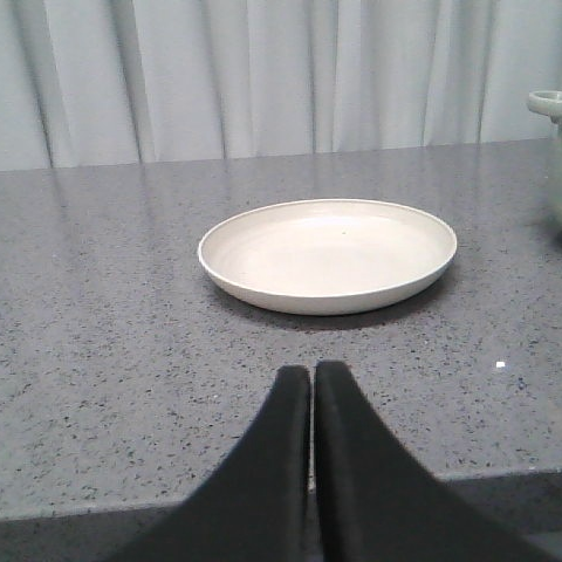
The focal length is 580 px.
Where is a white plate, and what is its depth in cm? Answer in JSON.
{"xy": [319, 256], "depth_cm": 47.3}
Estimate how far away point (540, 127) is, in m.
0.86
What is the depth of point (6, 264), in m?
0.51
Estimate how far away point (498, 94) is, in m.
0.83
